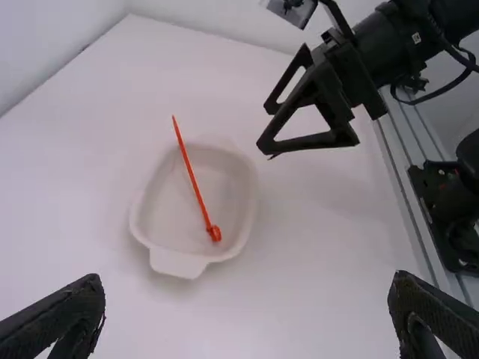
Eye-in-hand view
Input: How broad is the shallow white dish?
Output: Around 14.6 centimetres.
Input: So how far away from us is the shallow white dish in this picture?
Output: Around 38.2 centimetres.
